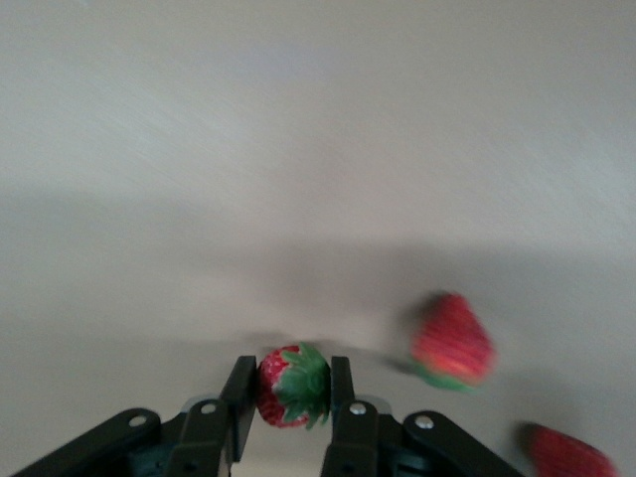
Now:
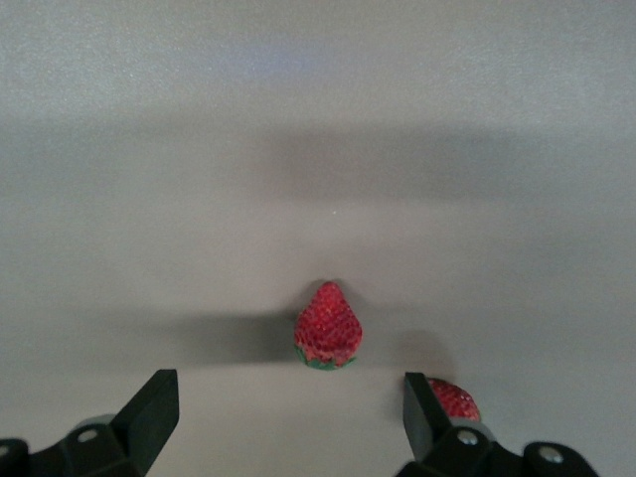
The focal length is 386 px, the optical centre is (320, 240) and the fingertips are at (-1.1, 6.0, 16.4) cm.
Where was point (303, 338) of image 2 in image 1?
[430, 346]
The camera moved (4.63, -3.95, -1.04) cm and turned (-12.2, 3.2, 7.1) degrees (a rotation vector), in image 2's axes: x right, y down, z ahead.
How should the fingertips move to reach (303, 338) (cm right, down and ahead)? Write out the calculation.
Same point in image 1: (430, 346)
Lens distortion: small
With the camera's turn undone = (430, 346) rotated by (12.2, -3.2, -7.1) degrees = (411, 248)
Disparity in x = 411 - 303 = 108 px
Pixels from centre = 411 - 320 = 91 px
Depth = (focal length * move right - pixels from centre * move ahead) / disparity = (386 * 4.63 - 91 * (-1.04)) / 108 = (1787.18 - (-94.64)) / 108 = 1881.82 / 108 = 17.4 cm
Right of the camera = (x - centre x) * depth / focal length = (303 - 320) * 17.4 / 386 = -0.8 cm
Down from the camera = (y - centre y) * depth / focal length = (338 - 240) * 17.4 / 386 = 4.4 cm
From the fingertips = (right, down, depth) - fingertips = (-0.8, 4.4, 17.4) - (-1.1, 6.0, 16.4) = (0.3, -1.6, 1.0) cm
Would closing now pinch that exact spot? maybe
